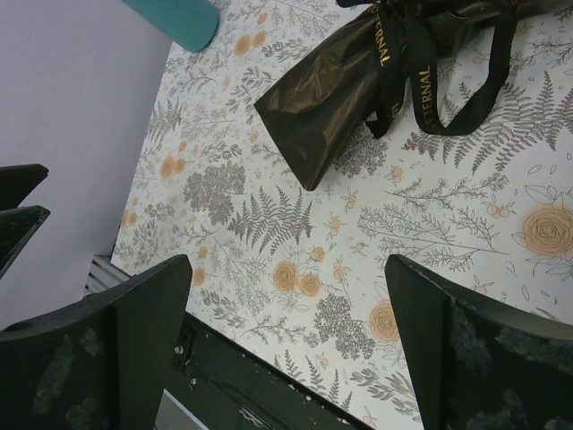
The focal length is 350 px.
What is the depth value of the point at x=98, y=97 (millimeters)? 735 millimeters
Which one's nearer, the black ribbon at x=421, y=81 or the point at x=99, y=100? the black ribbon at x=421, y=81
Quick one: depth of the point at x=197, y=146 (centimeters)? 63.3 centimeters
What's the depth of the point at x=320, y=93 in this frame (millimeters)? 401 millimeters
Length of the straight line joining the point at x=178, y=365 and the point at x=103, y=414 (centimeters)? 51.9 centimeters
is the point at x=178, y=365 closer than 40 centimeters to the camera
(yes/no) no
